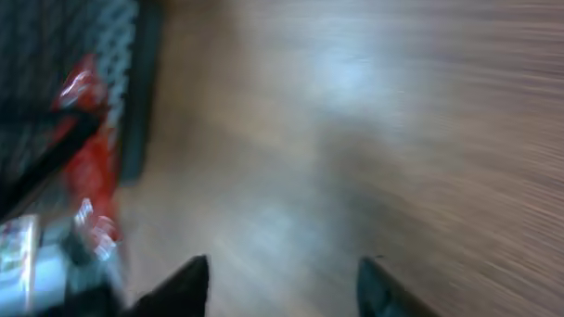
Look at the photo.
Compute the depth of the spot at (519, 194) in camera coordinates.
a) 336 mm
b) 181 mm
=> b
Estimate the distance from the camera to the spot at (442, 125).
a) 144 mm
b) 430 mm
c) 207 mm
d) 298 mm
=> c
Depth reading at the spot at (310, 102)?
a) 530 mm
b) 278 mm
=> b
is the spot at (277, 221) further away than 200 mm from cam
a) Yes
b) No
=> a
What's the distance between the spot at (174, 170) and the spot at (310, 102)?
a) 251 mm
b) 403 mm
=> a
